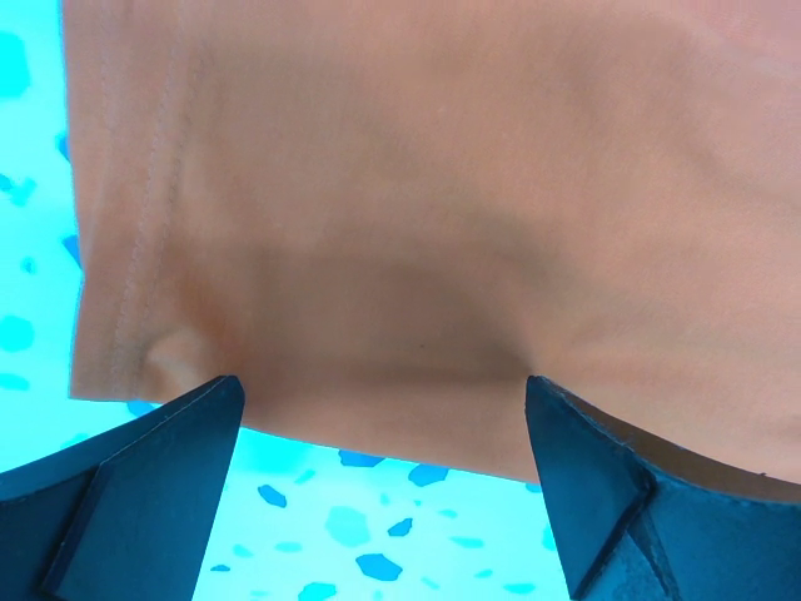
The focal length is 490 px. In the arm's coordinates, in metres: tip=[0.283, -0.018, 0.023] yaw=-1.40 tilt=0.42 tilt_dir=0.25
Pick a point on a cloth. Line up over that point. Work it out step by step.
Cloth: at (384, 212)
Spot straight below the gripper: (383, 367)
Gap right in the image ~ 0.000 m
Gap up in the image ~ 0.050 m
Image right, in the arm's axes = (cos(yaw), sin(yaw)) = (cos(-1.40), sin(-1.40)) = (0.170, -0.985)
Image up, in the arm's axes = (-sin(yaw), cos(yaw)) = (0.985, 0.170)
Move = gap right * image right + gap up * image up = 0.000 * (0.170, -0.985) + 0.050 * (0.985, 0.170) = (0.049, 0.009) m
Goal = tip + move = (0.283, -0.018) + (0.049, 0.009) = (0.332, -0.009) m
Length of the move = sqrt(0.049**2 + 0.009**2) = 0.050 m
Lined up before moving (within 0.02 m)? 0.050 >= 0.02, so no
